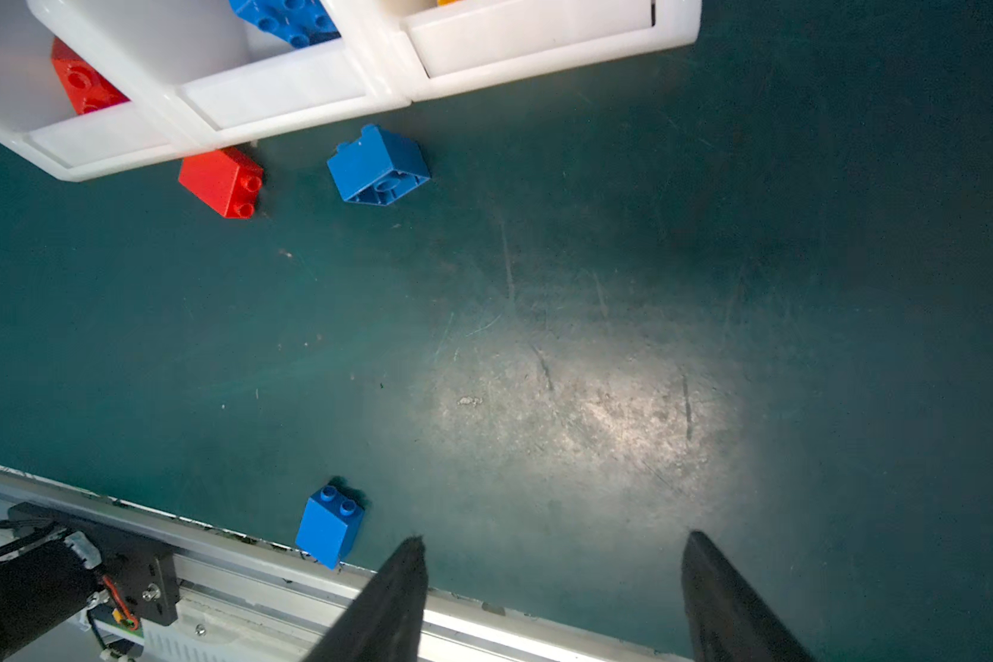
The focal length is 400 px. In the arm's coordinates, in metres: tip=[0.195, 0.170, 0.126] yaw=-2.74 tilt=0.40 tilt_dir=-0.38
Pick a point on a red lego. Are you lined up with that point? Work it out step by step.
Red lego: pixel (93, 93)
Going straight down, the gripper lands at: (605, 397)
Error right in the image ≈ -0.275 m
Error up in the image ≈ 0.148 m
Image right, in the arm's axes = (cos(yaw), sin(yaw)) = (cos(-2.74), sin(-2.74)) = (-0.920, -0.391)
Image up, in the arm's axes = (-sin(yaw), cos(yaw)) = (0.391, -0.920)
Move = error right × image right + error up × image up = -0.275 × (-0.920, -0.391) + 0.148 × (0.391, -0.920) = (0.311, -0.029) m
Goal = tip + move = (0.195, 0.170) + (0.311, -0.029) = (0.506, 0.141) m
Length of the move = √(0.311² + (-0.029)²) = 0.312 m
Lined up (within 0.02 m)? 0.312 ≥ 0.02, so no
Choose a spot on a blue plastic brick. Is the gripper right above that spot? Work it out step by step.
Blue plastic brick: pixel (378, 167)
Going straight down, the gripper lands at: (605, 397)
Error right in the image ≈ -0.101 m
Error up in the image ≈ 0.104 m
Image right, in the arm's axes = (cos(yaw), sin(yaw)) = (cos(-2.74), sin(-2.74)) = (-0.920, -0.391)
Image up, in the arm's axes = (-sin(yaw), cos(yaw)) = (0.391, -0.920)
Move = error right × image right + error up × image up = -0.101 × (-0.920, -0.391) + 0.104 × (0.391, -0.920) = (0.134, -0.056) m
Goal = tip + move = (0.195, 0.170) + (0.134, -0.056) = (0.329, 0.114) m
Length of the move = √(0.134² + (-0.056)²) = 0.145 m
Lined up (within 0.02 m)? 0.145 ≥ 0.02, so no
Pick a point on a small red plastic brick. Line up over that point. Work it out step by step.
Small red plastic brick: pixel (219, 174)
Going straight down, the gripper lands at: (605, 397)
Error right in the image ≈ -0.219 m
Error up in the image ≈ 0.109 m
Image right, in the arm's axes = (cos(yaw), sin(yaw)) = (cos(-2.74), sin(-2.74)) = (-0.920, -0.391)
Image up, in the arm's axes = (-sin(yaw), cos(yaw)) = (0.391, -0.920)
Move = error right × image right + error up × image up = -0.219 × (-0.920, -0.391) + 0.109 × (0.391, -0.920) = (0.244, -0.015) m
Goal = tip + move = (0.195, 0.170) + (0.244, -0.015) = (0.439, 0.155) m
Length of the move = √(0.244² + (-0.015)²) = 0.244 m
Lined up before moving (within 0.02 m)? 0.244 ≥ 0.02, so no
